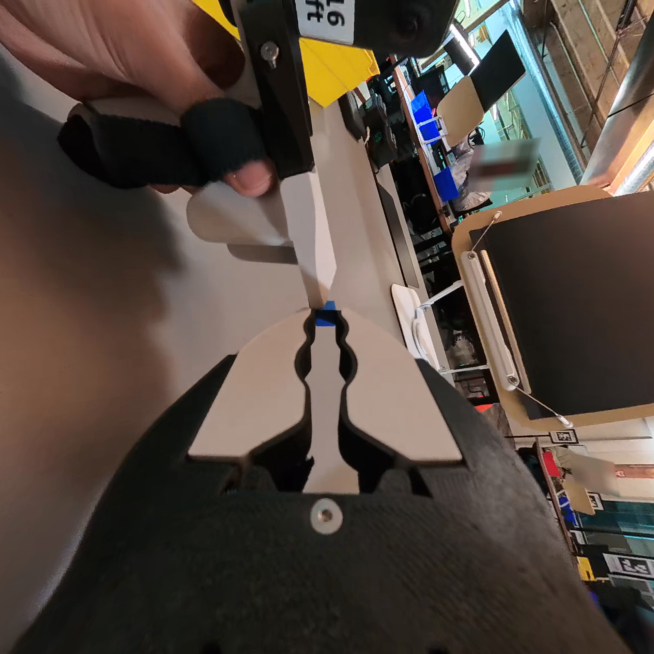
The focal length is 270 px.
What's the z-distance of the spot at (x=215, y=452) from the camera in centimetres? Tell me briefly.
6.5 centimeters or so.
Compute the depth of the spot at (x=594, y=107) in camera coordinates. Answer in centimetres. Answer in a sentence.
The camera is 464.1 centimeters from the spot at (x=594, y=107).
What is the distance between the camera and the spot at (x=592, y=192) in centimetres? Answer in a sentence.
It's roughly 41.3 centimeters from the lens.
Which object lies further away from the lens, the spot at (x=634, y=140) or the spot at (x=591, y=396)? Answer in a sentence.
It's the spot at (x=634, y=140).
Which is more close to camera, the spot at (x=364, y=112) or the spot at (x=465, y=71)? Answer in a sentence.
It's the spot at (x=364, y=112).
